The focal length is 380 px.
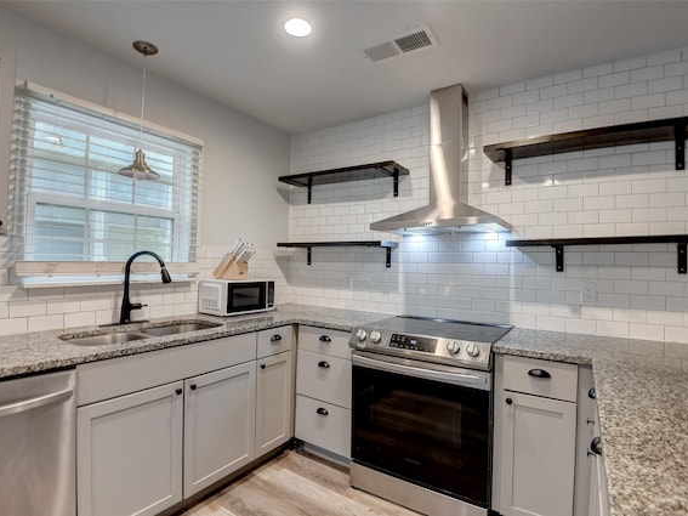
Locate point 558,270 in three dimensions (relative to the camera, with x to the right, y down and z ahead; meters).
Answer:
(1.35, 0.08, 2.39)

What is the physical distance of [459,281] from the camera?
2.75 metres

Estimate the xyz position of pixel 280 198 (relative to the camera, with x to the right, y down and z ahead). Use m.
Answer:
(-0.59, -0.56, 3.56)

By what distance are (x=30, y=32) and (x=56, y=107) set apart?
0.38 metres

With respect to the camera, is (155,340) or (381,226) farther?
(381,226)

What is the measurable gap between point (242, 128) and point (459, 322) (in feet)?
7.57

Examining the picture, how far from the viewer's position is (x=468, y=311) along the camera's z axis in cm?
270

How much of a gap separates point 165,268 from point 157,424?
0.92 metres

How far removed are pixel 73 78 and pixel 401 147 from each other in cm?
218

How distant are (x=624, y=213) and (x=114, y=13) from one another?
298 centimetres

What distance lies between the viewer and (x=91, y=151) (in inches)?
88.5

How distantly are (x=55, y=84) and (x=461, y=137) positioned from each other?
2.44m

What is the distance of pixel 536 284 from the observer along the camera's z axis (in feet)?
8.09

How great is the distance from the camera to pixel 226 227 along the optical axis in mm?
3047

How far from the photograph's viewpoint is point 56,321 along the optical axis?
2.07 metres

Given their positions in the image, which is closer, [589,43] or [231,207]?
[589,43]

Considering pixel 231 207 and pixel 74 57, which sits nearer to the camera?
pixel 74 57

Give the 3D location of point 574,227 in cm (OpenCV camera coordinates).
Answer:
(143, -19, 236)

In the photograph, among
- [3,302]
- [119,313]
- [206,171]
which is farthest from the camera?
[206,171]

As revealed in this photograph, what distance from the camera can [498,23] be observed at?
195 centimetres

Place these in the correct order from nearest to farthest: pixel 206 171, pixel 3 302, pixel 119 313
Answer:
pixel 3 302 < pixel 119 313 < pixel 206 171

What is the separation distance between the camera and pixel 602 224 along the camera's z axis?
2278 millimetres

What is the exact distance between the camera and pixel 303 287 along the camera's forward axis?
11.6 feet
